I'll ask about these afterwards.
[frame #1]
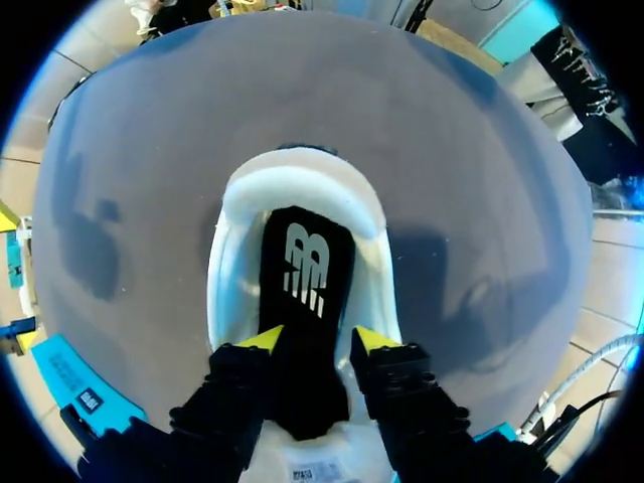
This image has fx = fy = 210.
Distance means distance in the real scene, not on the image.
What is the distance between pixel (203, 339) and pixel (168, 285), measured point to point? 6.4 centimeters.
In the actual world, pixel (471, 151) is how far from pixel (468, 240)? 9.8 centimeters.
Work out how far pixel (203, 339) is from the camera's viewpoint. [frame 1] 17.4 centimeters.
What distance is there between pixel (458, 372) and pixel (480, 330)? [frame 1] 6.0 centimeters.
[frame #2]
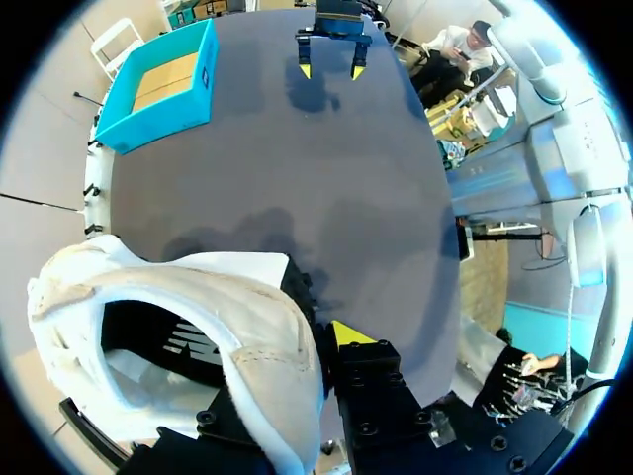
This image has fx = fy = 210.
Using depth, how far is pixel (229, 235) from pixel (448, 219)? 58.2 centimeters.
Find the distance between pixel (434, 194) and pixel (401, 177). 12.0 centimeters.
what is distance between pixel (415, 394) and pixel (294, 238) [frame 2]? 65.2 centimeters.
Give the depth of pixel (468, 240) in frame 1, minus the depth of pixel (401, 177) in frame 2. -31.8 centimeters.
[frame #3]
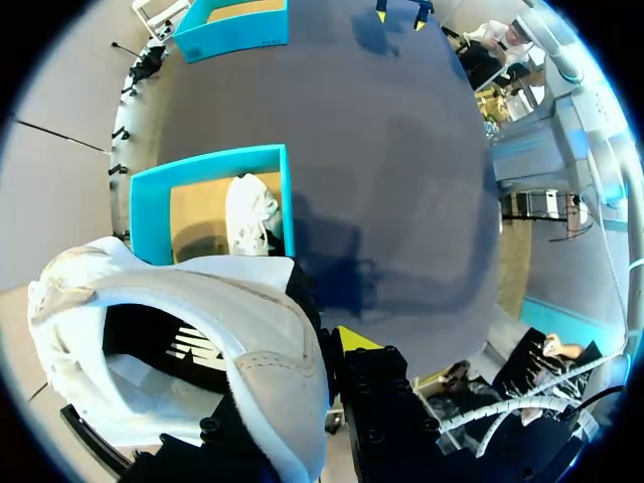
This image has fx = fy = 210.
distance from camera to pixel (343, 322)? 47.3 centimeters.
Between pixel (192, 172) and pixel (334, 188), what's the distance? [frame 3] 29.2 centimeters.
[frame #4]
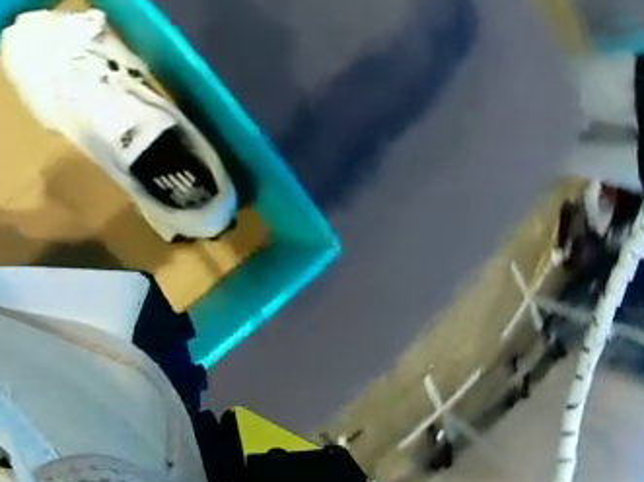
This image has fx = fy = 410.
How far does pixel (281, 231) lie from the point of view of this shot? 41.2 centimeters.
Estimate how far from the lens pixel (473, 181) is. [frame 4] 55.6 centimeters.
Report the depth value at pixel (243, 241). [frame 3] 33.7 centimeters.
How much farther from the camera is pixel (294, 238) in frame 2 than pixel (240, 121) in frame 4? 16.5 centimeters.
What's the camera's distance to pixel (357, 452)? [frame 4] 147.5 centimeters.
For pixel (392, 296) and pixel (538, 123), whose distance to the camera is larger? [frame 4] Pixel (538, 123).
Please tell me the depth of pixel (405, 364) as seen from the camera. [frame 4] 149.6 centimeters.
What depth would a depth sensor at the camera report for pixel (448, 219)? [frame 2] 51.9 centimeters.
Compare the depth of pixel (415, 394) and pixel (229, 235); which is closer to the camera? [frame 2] Pixel (229, 235).
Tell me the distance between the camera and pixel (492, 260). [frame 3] 51.3 centimeters.
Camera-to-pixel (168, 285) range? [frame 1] 16.9 centimeters.
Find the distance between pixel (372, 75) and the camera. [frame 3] 42.3 centimeters.
